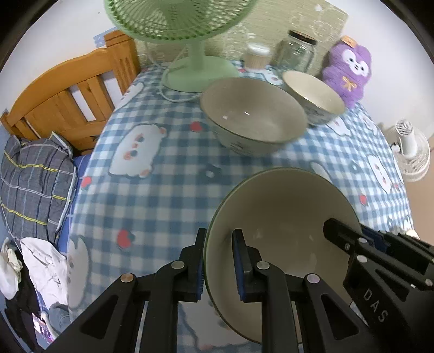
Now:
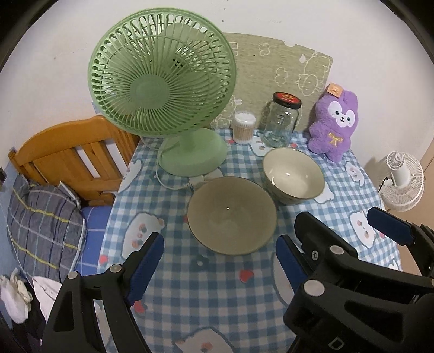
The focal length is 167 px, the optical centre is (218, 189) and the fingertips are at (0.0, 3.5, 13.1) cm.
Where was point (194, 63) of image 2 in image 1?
out of view
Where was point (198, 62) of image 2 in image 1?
out of view
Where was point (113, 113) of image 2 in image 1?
[125, 15]
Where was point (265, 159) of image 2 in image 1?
[286, 75]
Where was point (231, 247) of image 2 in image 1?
[256, 135]
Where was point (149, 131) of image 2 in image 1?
[163, 30]
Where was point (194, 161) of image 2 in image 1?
[204, 78]
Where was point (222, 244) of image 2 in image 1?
[245, 131]
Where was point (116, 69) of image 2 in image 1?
out of view
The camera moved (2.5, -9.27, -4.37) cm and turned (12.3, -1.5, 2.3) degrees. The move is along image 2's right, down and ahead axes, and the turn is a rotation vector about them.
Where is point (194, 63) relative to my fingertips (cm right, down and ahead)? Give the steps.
Match in image 1: out of view, so can't triangulate
Depth: about 14.5 cm
Right of the camera: about -2.7 cm
Down from the camera: about -14.1 cm
Offset = (right, down, depth) - fingertips = (-2.7, -14.1, 14.5) - (0.0, 3.5, 13.1) = (-2.7, -17.6, 1.4) cm
Is that point where the fingertips would close? no
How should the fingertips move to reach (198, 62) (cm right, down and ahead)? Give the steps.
Match in image 1: out of view, so can't triangulate
Depth: about 14.6 cm
Right of the camera: about -2.3 cm
Down from the camera: about -14.2 cm
Offset = (right, down, depth) - fingertips = (-2.3, -14.2, 14.6) - (0.0, 3.5, 13.1) = (-2.3, -17.7, 1.5) cm
Is that point where the fingertips would close? no
